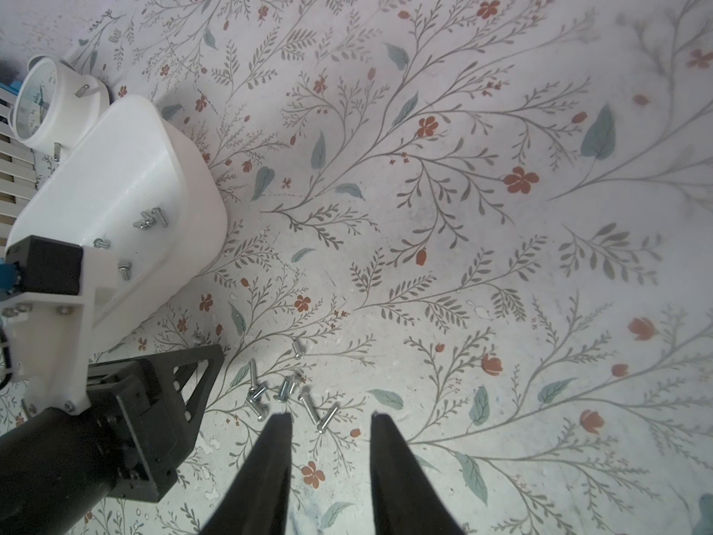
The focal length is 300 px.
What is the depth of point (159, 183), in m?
0.334
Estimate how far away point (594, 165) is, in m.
0.188
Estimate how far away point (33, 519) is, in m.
0.130
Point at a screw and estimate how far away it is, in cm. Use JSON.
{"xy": [334, 409], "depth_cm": 22.9}
